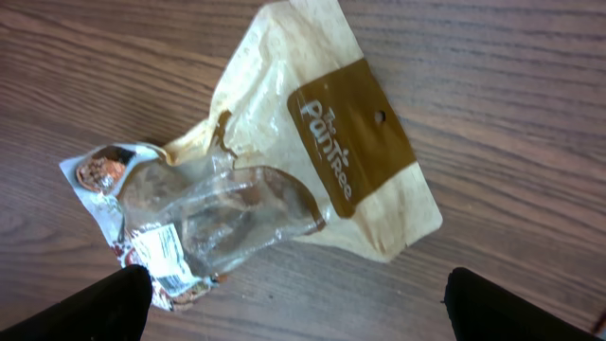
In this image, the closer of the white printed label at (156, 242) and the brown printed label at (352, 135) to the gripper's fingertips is the brown printed label.
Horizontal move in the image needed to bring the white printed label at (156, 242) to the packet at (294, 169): right.
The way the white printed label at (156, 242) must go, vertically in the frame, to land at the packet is up.
